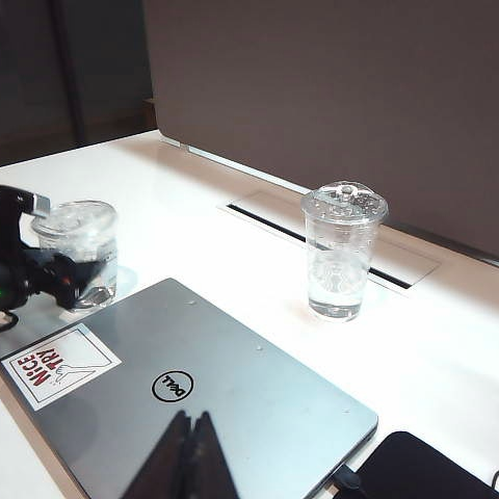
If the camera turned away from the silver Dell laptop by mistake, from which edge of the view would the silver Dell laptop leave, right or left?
left
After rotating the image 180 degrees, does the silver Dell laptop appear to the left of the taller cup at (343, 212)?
no
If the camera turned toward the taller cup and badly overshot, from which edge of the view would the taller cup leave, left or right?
left
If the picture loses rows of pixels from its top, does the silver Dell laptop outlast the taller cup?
yes
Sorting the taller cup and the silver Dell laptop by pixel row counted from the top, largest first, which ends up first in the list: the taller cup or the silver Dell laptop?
the silver Dell laptop
